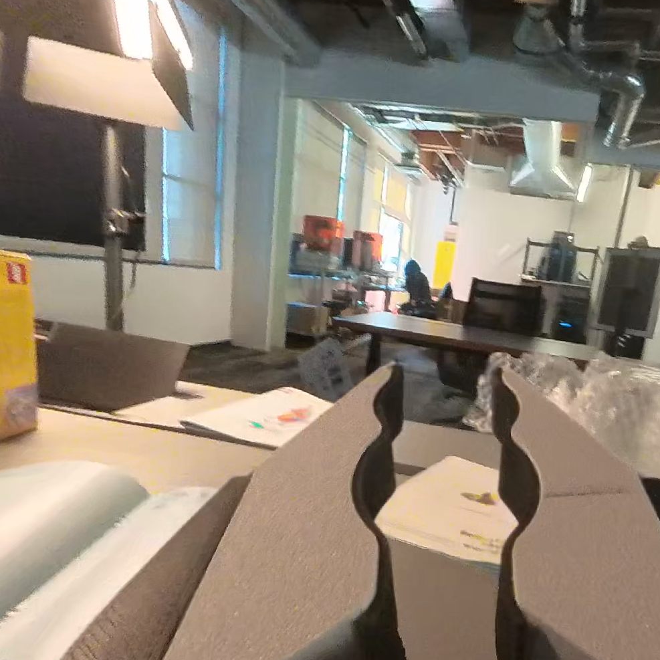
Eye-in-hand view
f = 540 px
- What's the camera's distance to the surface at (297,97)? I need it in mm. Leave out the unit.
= 5597
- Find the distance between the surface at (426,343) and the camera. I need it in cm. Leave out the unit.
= 233.9
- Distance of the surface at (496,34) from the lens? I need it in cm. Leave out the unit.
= 478.7
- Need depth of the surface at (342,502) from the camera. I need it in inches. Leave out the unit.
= 3.4
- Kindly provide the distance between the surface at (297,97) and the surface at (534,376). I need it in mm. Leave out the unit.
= 5503
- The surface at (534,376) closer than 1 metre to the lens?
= Yep.
